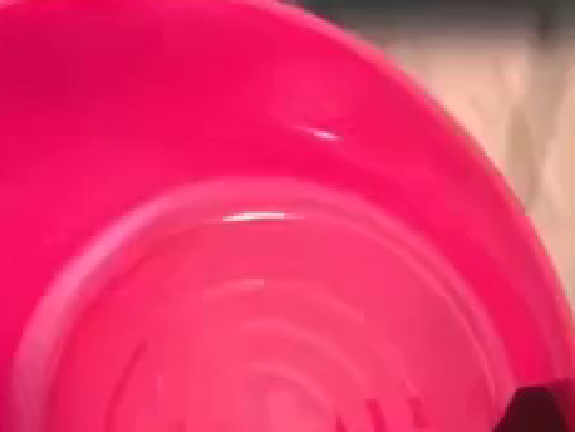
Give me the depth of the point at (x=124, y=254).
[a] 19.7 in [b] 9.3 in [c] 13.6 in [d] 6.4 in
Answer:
d
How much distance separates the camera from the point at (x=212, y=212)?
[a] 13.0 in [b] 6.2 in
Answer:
b
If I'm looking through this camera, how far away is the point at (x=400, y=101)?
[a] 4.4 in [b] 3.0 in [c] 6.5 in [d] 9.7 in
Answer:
a
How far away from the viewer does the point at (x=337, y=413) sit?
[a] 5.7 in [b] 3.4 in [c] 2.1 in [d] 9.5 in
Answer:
a
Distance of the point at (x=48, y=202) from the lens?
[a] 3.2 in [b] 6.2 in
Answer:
b
